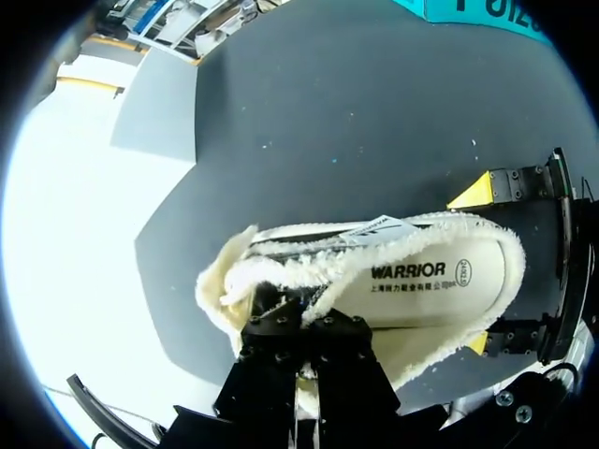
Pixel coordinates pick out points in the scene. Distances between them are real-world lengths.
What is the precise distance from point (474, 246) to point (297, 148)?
0.166 metres

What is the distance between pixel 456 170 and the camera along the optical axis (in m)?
0.115

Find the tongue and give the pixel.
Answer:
[235, 282]

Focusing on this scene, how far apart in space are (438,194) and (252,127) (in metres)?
0.200

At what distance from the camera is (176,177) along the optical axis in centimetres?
25.4

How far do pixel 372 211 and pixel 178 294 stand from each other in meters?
0.331

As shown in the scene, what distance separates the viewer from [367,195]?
14.9 cm

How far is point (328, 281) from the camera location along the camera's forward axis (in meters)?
0.090

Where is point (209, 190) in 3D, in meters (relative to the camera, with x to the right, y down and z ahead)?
(-0.123, -0.051, 0.233)

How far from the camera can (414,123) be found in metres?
0.128

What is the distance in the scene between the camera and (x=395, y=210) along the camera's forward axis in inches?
5.49

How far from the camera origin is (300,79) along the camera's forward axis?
17.2 centimetres

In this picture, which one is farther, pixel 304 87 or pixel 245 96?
pixel 245 96

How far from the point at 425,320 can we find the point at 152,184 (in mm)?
368

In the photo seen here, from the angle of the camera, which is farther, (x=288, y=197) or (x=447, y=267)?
(x=288, y=197)

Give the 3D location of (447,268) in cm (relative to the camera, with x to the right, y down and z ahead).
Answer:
(9.0, 2.5, 9.9)

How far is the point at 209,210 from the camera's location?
23.2 centimetres

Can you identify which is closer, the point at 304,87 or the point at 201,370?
the point at 304,87
